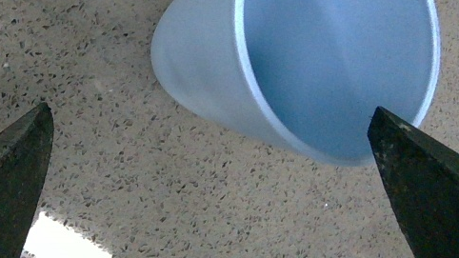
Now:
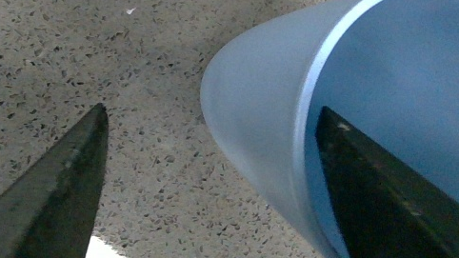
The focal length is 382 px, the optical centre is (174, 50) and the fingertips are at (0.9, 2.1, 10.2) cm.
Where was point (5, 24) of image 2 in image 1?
out of view
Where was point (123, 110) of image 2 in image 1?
[81, 78]
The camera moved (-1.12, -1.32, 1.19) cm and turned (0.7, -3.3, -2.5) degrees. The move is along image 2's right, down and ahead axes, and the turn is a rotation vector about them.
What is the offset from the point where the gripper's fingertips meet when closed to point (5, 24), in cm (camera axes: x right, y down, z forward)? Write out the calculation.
Match in image 1: out of view, so can't triangulate
Estimated depth ~ 15.5 cm
Right of the camera = (x - centre x) * depth / focal length = (5 - 174) * 15.5 / 382 = -6.9 cm
Down from the camera = (y - centre y) * depth / focal length = (24 - 50) * 15.5 / 382 = -1.1 cm
From the fingertips = (right, down, depth) - fingertips = (-6.9, -1.1, 15.5) - (0.9, 2.1, 10.2) = (-7.8, -3.2, 5.3) cm
Would the fingertips close on that exact spot? no
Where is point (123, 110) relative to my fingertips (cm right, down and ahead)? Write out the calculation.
Match in image 1: (81, 78)
Lens distortion: small
Corrected for the turn = (81, 78) rotated by (-0.7, 3.3, 2.5) degrees = (103, 79)
Parallax in y = 79 - 110 = -31 px
Pixels from centre = 79 - 50 = 29 px
Depth = (focal length * move down - pixels from centre * move ahead) / parallax = (382 * (-1.32) - 29 * 1.19) / (-31) = (-504.24 - 34.51) / (-31) = -538.75 / (-31) = 17.4 cm
Right of the camera = (x - centre x) * depth / focal length = (123 - 174) * 17.4 / 382 = -2.3 cm
Down from the camera = (y - centre y) * depth / focal length = (110 - 50) * 17.4 / 382 = 2.7 cm
From the fingertips = (right, down, depth) - fingertips = (-2.3, 2.7, 17.4) - (0.9, 2.1, 10.2) = (-3.2, 0.6, 7.2) cm
Would the fingertips close on that exact spot? no
